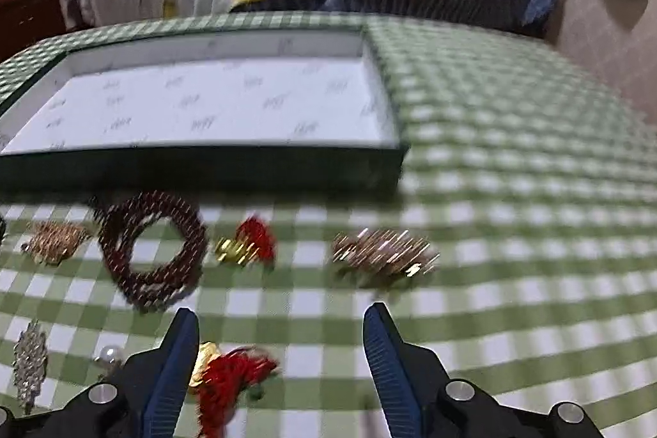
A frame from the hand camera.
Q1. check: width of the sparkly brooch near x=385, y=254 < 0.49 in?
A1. no

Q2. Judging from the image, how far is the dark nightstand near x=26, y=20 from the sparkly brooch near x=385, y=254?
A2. It comes to 91.7 in.

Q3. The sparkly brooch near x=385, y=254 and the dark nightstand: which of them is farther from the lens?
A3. The dark nightstand is further away.

